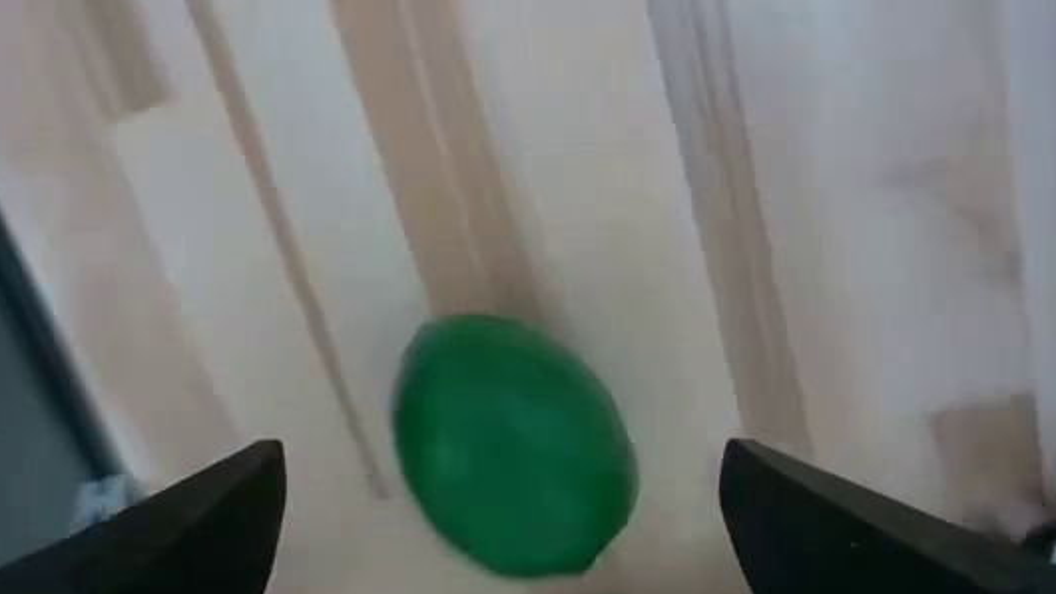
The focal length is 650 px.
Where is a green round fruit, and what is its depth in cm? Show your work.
Position in the image: (515, 447)
Opposite edges: (402, 355), (614, 536)
Apparent size = √((614 − 402)² + (536 − 355)²) = 279 px
Actual size ≈ 8.4 cm
Distance from the camera = focal length × actual size ÷ apparent size = 650 × 8.4 ÷ 279 = 19.6 cm
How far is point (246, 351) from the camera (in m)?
0.239
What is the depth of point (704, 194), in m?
0.204
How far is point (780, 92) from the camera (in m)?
0.193
